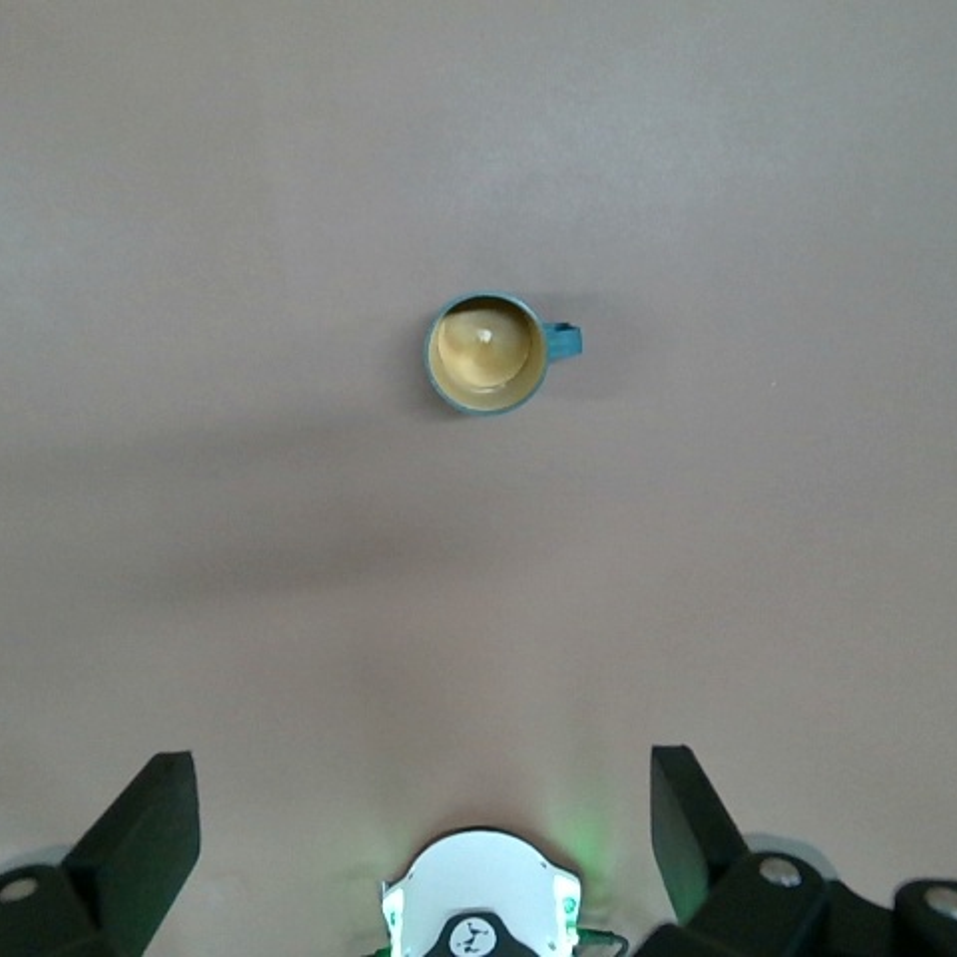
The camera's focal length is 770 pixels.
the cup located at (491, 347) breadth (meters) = 0.093
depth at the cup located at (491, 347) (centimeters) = 59.4
